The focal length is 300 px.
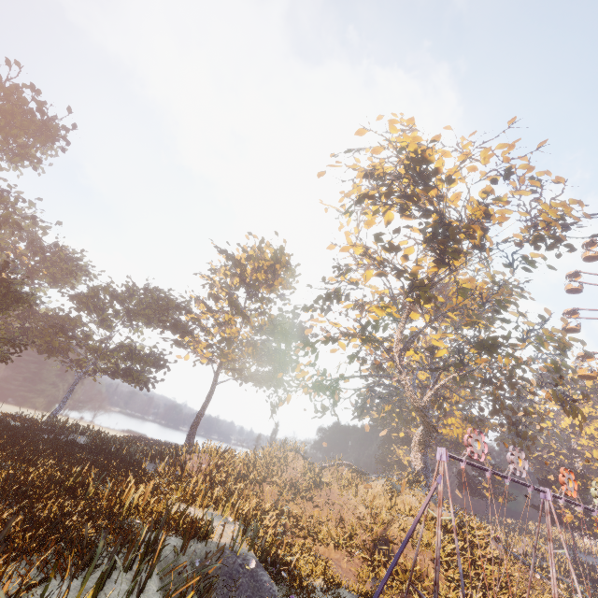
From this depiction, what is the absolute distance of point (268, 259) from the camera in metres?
45.6

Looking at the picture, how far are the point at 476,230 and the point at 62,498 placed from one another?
75.9 ft

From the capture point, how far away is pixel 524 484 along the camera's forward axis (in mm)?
11953

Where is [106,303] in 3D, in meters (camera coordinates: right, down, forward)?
(-23.98, 0.53, 37.34)

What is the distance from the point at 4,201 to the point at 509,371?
4548 cm

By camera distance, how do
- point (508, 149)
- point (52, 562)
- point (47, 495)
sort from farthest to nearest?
point (508, 149) → point (47, 495) → point (52, 562)

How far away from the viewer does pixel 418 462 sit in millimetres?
28609

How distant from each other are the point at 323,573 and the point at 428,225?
18.4 meters

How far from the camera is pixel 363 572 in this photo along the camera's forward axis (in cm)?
1547

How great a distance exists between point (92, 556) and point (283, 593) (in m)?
6.98

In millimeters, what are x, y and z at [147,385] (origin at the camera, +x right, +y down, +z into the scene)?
(-19091, 10867, 37594)

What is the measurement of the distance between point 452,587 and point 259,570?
9.98 meters

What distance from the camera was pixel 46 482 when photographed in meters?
10.9

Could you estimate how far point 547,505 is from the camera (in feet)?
40.1

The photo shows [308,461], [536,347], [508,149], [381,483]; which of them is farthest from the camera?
[308,461]

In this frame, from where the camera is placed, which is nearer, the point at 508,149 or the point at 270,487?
the point at 508,149

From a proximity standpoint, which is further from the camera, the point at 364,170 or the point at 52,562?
the point at 364,170

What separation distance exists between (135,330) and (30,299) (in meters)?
18.7

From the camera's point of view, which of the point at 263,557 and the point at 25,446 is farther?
the point at 25,446

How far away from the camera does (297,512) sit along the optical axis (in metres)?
19.8

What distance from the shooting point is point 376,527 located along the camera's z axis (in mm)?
17844

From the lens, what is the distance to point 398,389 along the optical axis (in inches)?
1030

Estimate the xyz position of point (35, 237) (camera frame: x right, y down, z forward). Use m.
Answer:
(-27.78, -6.46, 31.58)
